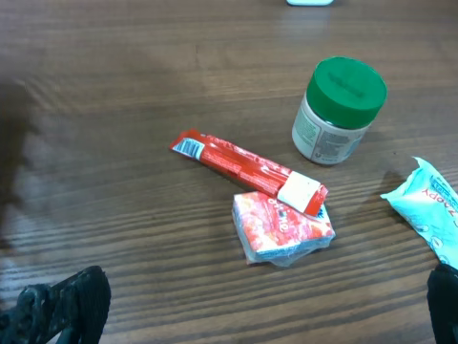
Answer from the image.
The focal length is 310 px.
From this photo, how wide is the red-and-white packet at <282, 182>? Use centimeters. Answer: 2.5 centimeters.
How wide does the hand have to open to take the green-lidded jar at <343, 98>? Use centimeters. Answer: 6.1 centimeters.
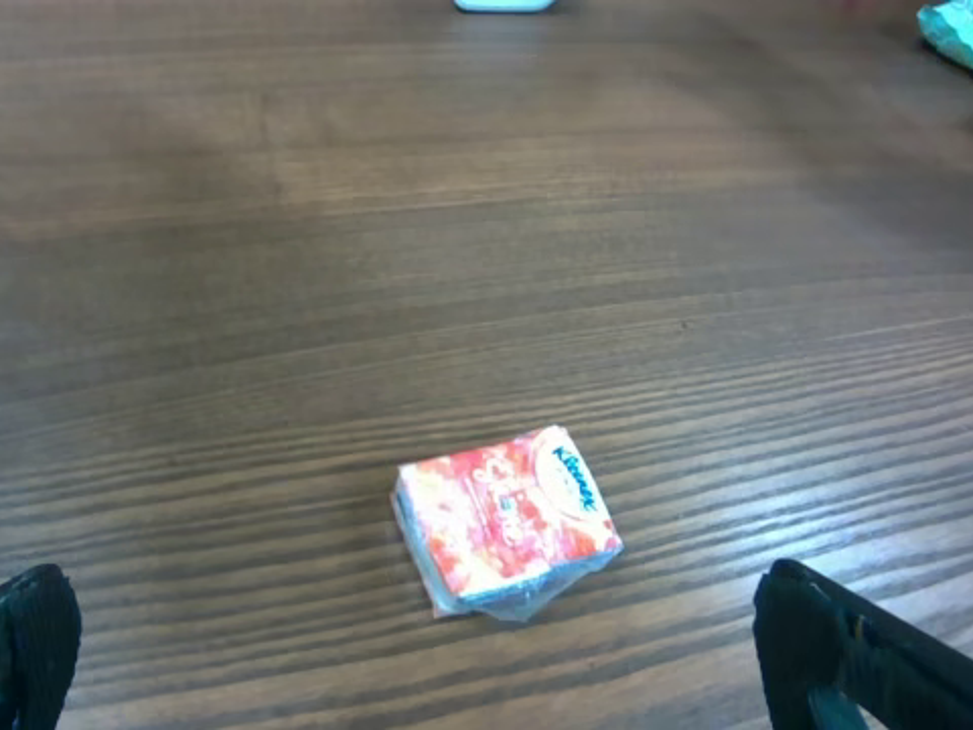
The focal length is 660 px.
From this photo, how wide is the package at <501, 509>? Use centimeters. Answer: 7.2 centimeters.
